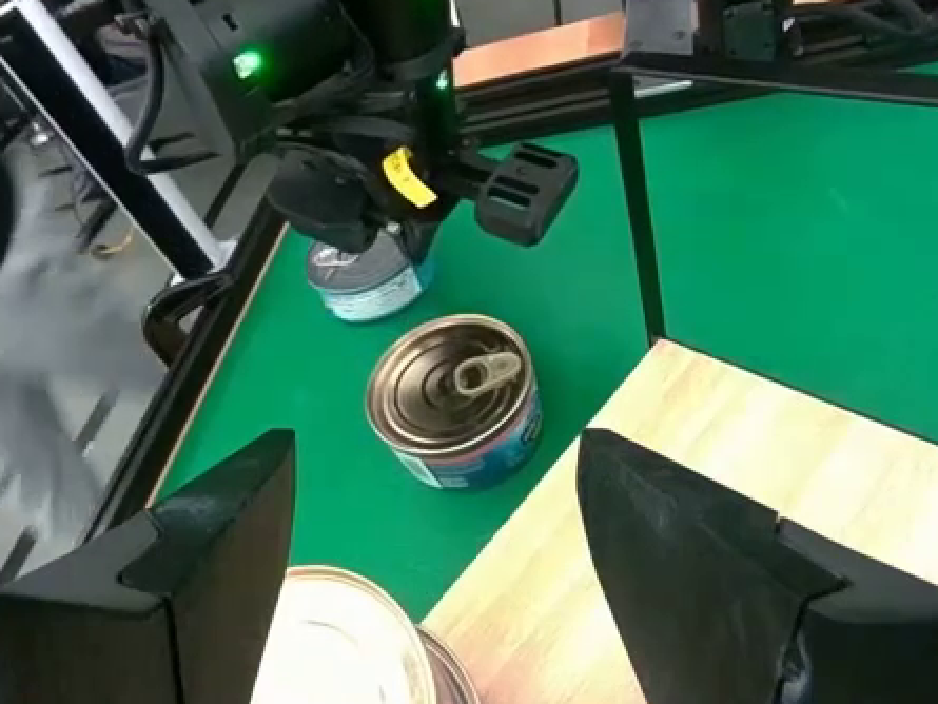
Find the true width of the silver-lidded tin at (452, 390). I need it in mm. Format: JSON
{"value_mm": 81}

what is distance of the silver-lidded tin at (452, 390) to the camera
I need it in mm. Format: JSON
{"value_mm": 328}

